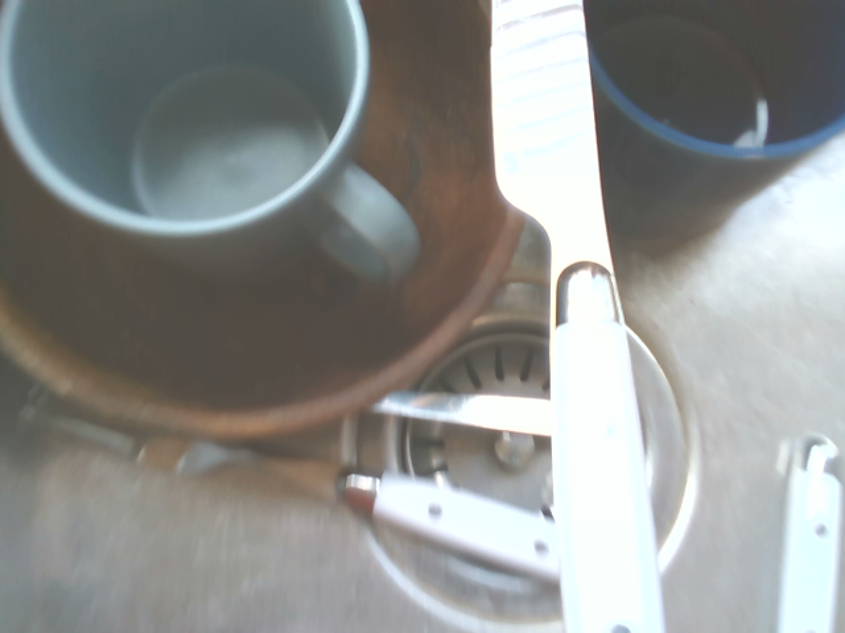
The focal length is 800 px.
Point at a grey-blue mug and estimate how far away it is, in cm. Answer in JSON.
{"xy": [211, 145], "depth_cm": 26.5}
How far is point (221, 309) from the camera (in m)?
0.272
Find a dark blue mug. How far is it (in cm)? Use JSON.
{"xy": [701, 145], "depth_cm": 19.6}
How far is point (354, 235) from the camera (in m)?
0.222
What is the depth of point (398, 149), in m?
0.286
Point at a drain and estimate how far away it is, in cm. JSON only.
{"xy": [514, 442], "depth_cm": 27.9}
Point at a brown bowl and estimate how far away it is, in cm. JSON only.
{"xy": [266, 348], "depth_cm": 26.9}
